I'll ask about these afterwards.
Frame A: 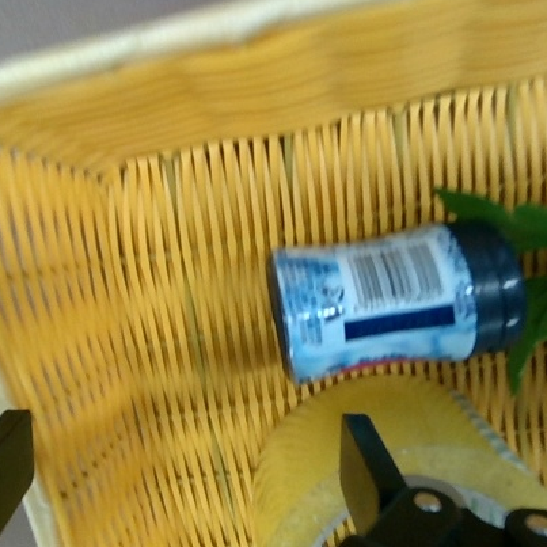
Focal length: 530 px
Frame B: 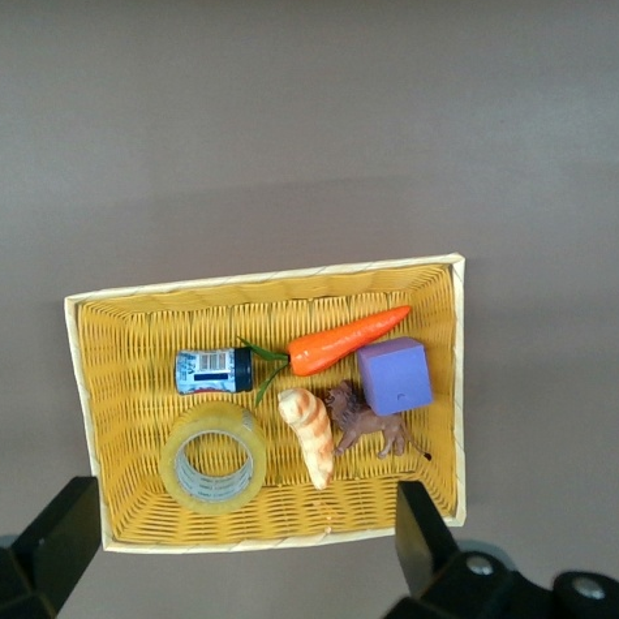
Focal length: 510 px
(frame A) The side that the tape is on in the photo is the right.
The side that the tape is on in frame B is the left.
